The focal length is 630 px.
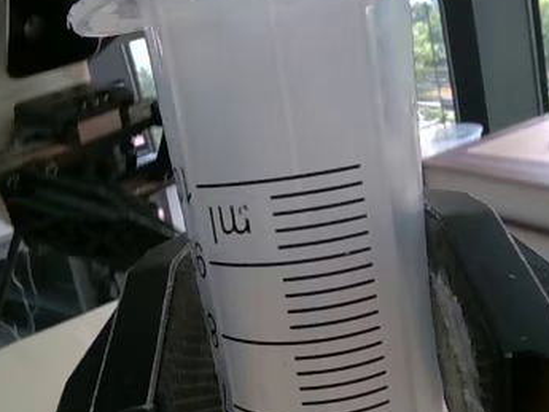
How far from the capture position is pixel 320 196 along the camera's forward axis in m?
0.082

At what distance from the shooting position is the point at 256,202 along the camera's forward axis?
0.082 meters

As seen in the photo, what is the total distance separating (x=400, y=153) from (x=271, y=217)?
0.062ft

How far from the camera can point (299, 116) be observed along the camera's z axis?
0.263ft

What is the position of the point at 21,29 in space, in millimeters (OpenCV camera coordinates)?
(-79, -55, 195)

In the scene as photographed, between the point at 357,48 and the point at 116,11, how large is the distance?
0.037 metres

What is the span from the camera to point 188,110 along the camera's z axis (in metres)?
0.084

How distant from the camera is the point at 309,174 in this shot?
0.081 metres

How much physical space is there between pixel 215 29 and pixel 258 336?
0.041 m

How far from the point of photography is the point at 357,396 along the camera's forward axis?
3.47 inches

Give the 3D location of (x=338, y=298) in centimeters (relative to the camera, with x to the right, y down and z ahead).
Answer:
(0.8, 1.2, 8.4)

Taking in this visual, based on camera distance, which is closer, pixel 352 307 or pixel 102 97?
pixel 352 307

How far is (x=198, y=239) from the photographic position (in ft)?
0.290

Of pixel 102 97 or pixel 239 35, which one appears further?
pixel 102 97

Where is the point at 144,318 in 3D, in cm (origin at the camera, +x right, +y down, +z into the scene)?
(-1.6, 1.4, 7.9)

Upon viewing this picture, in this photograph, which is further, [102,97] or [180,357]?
[102,97]

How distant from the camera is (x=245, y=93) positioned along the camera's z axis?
80mm

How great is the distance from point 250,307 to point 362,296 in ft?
0.049

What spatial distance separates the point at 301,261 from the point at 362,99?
2.2cm

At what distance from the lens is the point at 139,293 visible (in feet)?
0.277
